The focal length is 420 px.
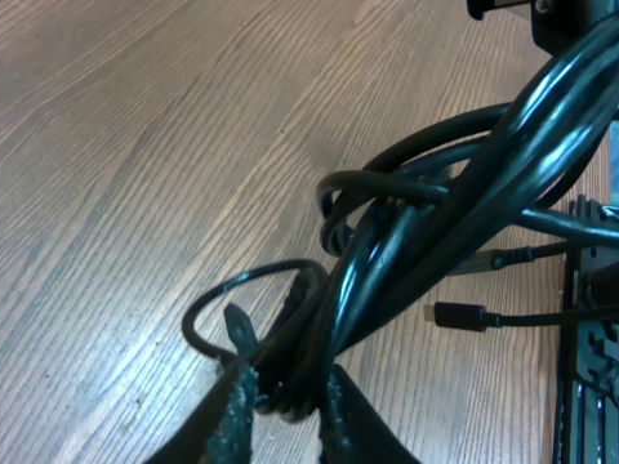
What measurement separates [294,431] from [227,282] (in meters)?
0.14

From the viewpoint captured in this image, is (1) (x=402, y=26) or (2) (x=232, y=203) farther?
(1) (x=402, y=26)

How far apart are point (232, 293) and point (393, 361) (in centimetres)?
15.9

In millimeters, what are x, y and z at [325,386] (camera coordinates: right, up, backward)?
(3, -34, -92)

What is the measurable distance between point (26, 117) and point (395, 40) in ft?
1.66

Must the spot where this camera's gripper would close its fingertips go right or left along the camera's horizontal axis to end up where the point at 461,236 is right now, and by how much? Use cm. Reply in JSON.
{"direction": "right", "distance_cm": 3.7}

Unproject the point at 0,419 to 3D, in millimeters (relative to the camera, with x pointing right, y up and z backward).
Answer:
(-219, -133, -284)

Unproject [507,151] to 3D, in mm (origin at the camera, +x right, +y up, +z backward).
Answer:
(40, 16, -86)

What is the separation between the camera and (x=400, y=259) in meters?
0.10

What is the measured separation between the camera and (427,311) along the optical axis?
1.373ft

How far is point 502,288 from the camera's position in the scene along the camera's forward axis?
1.499ft

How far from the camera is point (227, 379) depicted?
0.08m

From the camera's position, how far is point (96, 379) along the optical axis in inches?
12.32

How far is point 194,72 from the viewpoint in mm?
498

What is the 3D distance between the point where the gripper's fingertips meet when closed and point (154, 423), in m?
0.27

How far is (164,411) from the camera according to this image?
1.032 feet

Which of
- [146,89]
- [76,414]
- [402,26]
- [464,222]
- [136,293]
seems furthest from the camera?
[402,26]

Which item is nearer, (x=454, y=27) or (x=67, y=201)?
(x=67, y=201)

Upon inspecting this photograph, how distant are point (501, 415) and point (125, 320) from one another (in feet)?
1.12

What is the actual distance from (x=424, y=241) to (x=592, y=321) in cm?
42.8

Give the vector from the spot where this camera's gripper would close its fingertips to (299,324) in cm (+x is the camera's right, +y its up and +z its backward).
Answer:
(0.3, 1.2, -0.6)

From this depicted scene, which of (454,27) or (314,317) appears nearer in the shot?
(314,317)

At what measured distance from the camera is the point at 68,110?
1.400 ft

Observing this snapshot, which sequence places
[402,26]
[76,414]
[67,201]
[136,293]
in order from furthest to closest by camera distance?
[402,26]
[67,201]
[136,293]
[76,414]

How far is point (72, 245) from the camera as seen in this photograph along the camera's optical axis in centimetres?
35.9

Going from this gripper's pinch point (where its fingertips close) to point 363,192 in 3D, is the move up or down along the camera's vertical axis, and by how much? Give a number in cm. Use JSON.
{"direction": "up", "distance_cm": 4.4}

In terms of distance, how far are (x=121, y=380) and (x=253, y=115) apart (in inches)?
12.39
